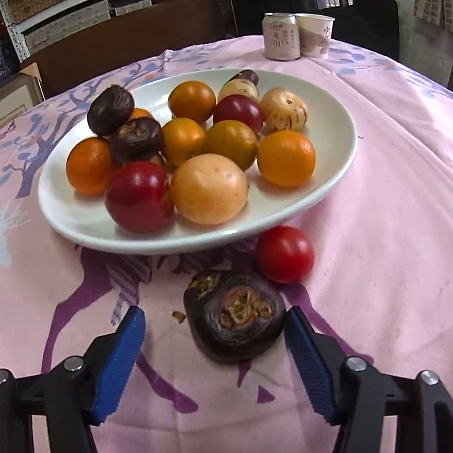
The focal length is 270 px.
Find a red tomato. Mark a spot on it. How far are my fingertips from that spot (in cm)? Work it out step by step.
Where the fingertips would meet: at (213, 314), depth ~ 13.1 cm
Red tomato: at (285, 254), depth ~ 12.2 cm
Ahead = object depth - fingertip depth = 12.2 - 13.1 = -0.9 cm
Right of the fingertips ~ 3.3 cm
Down from the fingertips ~ -3.0 cm
Straight-line distance = sqrt(ahead**2 + right**2 + down**2) = sqrt((-0.9)**2 + 3.3**2 + (-3.0)**2) = 4.5 cm
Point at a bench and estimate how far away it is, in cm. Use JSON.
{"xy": [414, 200], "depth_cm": 15.4}
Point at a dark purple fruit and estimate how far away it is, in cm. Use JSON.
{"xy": [234, 316], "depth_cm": 10.9}
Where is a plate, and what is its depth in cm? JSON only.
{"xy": [342, 161], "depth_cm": 14.0}
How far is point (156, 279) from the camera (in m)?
0.151
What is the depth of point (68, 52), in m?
0.783
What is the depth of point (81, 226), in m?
0.158
